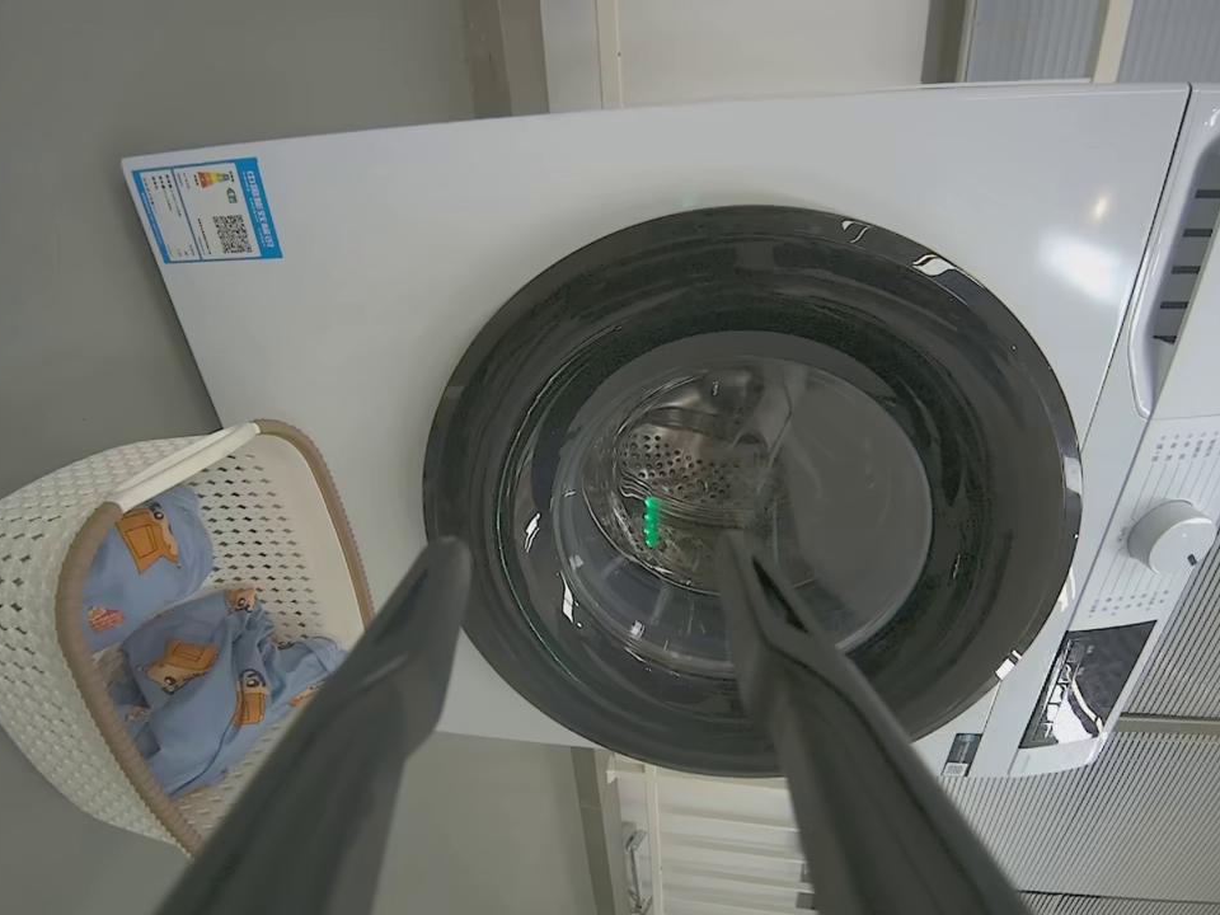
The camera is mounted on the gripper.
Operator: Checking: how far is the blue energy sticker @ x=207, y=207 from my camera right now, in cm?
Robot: 42.2 cm
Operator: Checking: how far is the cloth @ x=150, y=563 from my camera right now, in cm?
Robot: 40.5 cm
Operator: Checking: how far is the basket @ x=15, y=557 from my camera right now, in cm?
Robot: 31.6 cm
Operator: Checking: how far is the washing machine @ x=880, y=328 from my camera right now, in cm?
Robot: 38.0 cm
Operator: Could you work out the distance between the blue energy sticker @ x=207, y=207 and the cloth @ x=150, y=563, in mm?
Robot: 245 mm
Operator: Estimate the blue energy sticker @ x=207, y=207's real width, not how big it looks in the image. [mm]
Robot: 65 mm
